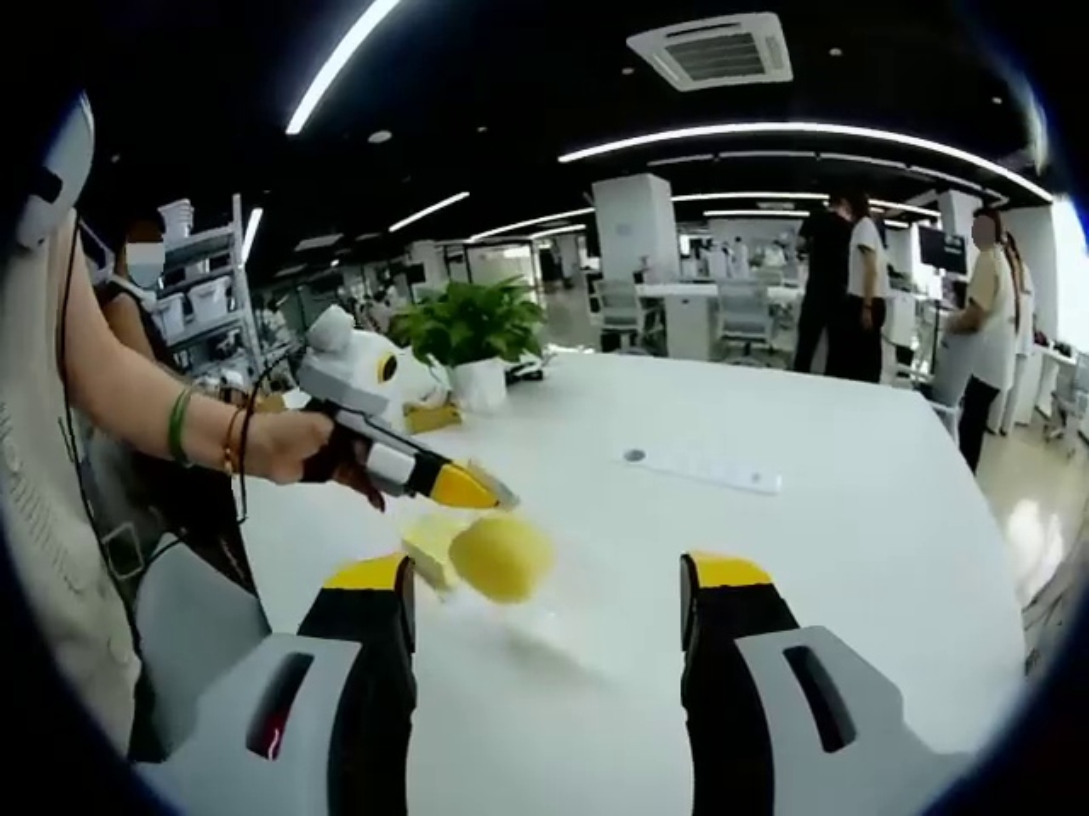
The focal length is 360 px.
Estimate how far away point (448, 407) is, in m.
0.82
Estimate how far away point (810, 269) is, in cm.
198.4
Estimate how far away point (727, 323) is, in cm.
289.6
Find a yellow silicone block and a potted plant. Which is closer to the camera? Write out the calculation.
Yellow silicone block: at (501, 553), depth ≈ 24.9 cm
Potted plant: at (473, 327), depth ≈ 79.8 cm
Depths: 24.9 < 79.8
Closer: yellow silicone block
